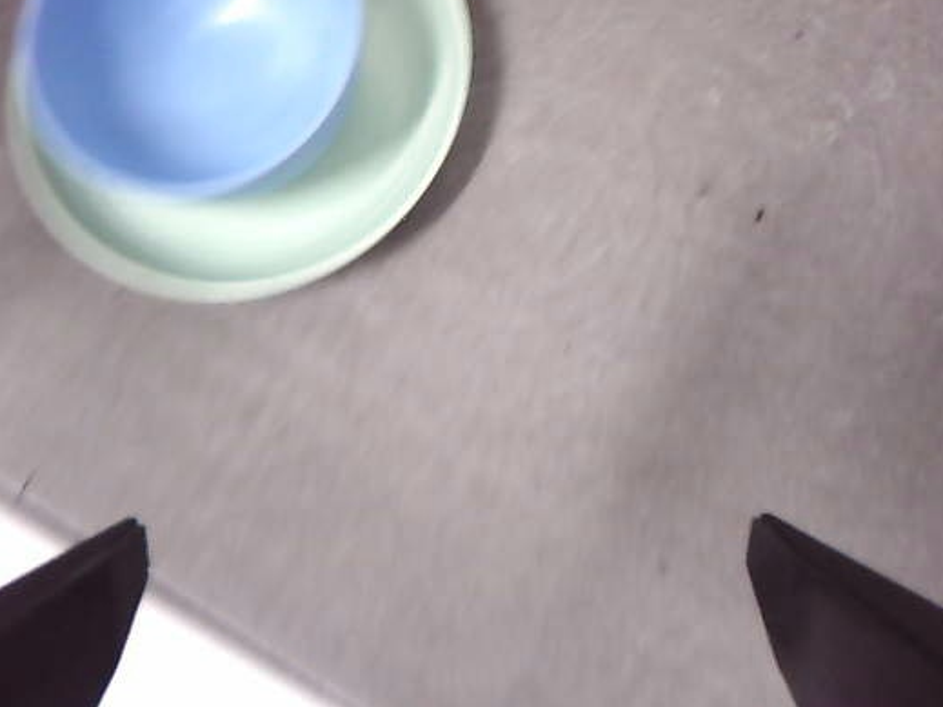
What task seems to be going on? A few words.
Possibly stacking dishes
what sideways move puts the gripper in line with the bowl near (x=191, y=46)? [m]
Left: 0.114 metres.
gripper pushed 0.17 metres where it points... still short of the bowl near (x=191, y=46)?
Yes.
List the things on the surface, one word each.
bowl, plate
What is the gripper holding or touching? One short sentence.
The gripper is not holding anything.
